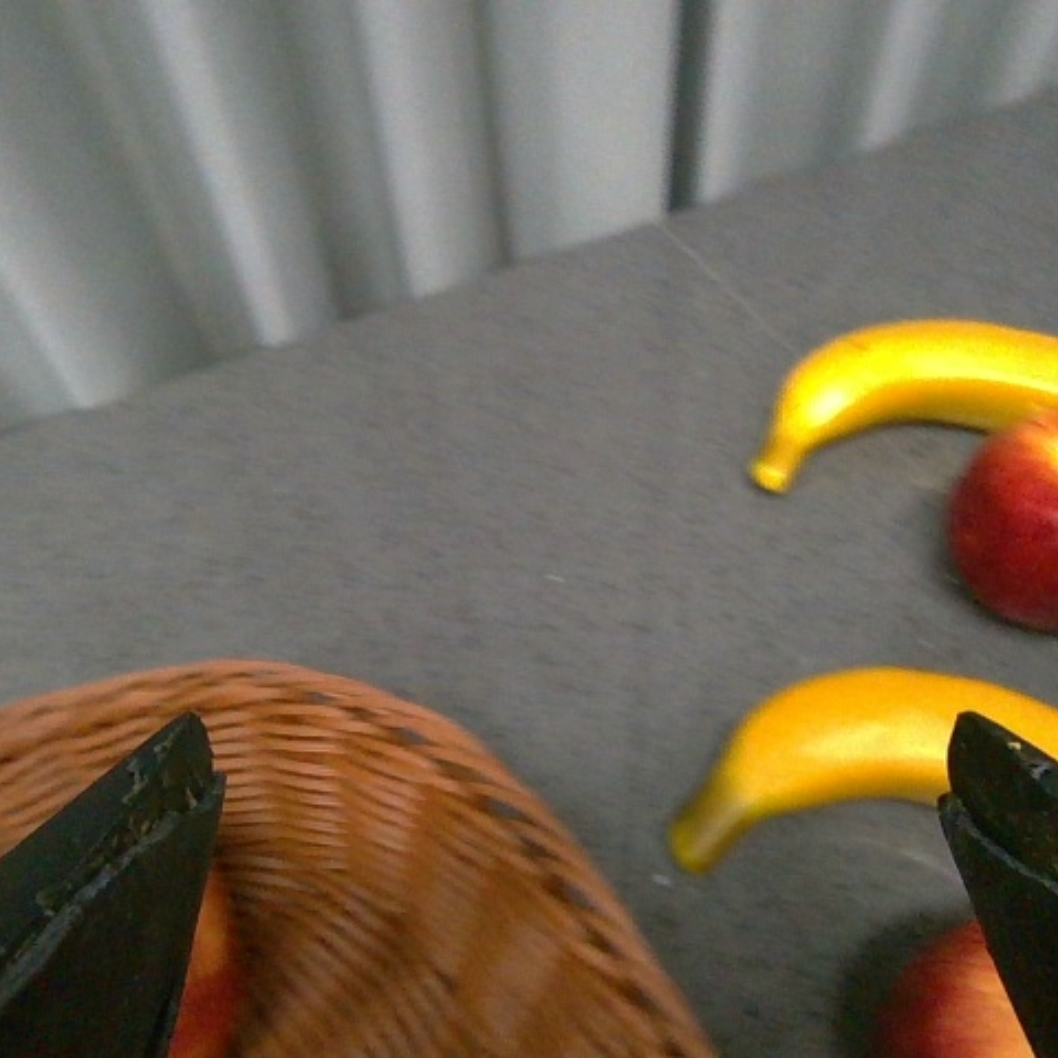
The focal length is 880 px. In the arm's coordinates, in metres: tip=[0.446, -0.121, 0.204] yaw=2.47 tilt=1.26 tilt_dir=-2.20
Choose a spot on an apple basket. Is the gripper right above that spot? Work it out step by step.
Apple basket: at (424, 915)
Where the gripper would land: (577, 1014)
Gap right in the picture ≈ -0.040 m
Gap up in the picture ≈ 0.032 m
Picture right, in the arm's axes = (cos(yaw), sin(yaw)) = (cos(2.47), sin(2.47)) = (-0.783, 0.622)
Picture up, in the arm's axes = (-sin(yaw), cos(yaw)) = (-0.622, -0.783)
Move = gap right · picture right + gap up · picture up = -0.040 · (-0.783, 0.622) + 0.032 · (-0.622, -0.783) = (0.011, -0.050) m
Goal = tip + move = (0.446, -0.121) + (0.011, -0.050) = (0.457, -0.171) m
Length of the move = √(0.011² + (-0.050)²) = 0.051 m
Lined up (within 0.02 m)? 0.051 ≥ 0.02, so no
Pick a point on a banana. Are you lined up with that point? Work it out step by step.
Banana: at (962, 373)
Where the gripper would land: (577, 1014)
Gap right in the picture ≈ 0.166 m
Gap up in the picture ≈ 0.232 m
Picture right, in the arm's axes = (cos(yaw), sin(yaw)) = (cos(2.47), sin(2.47)) = (-0.783, 0.622)
Picture up, in the arm's axes = (-sin(yaw), cos(yaw)) = (-0.622, -0.783)
Move = gap right · picture right + gap up · picture up = 0.166 · (-0.783, 0.622) + 0.232 · (-0.622, -0.783) = (-0.274, -0.078) m
Goal = tip + move = (0.446, -0.121) + (-0.274, -0.078) = (0.172, -0.199) m
Length of the move = √((-0.274)² + (-0.078)²) = 0.285 m
Lined up (within 0.02 m)? 0.285 ≥ 0.02, so no
